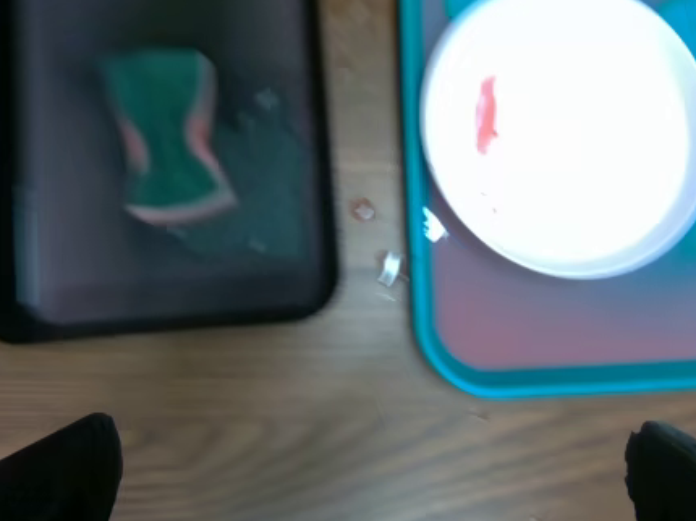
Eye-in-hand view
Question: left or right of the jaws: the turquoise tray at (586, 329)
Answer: Right.

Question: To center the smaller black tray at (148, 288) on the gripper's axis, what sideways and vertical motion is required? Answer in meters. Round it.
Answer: Left by 0.13 meters, down by 0.08 meters.

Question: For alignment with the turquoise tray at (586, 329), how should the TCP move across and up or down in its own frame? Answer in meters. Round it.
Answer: Right by 0.13 meters, down by 0.11 meters.

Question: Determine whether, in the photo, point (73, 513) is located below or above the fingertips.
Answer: Below.

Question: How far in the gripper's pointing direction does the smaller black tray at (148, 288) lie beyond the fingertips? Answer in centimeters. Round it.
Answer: Approx. 19 centimeters.

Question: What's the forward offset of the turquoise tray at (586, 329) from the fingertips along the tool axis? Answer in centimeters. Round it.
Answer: Approx. 21 centimeters.

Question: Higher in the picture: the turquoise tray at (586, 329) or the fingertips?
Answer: The turquoise tray at (586, 329).

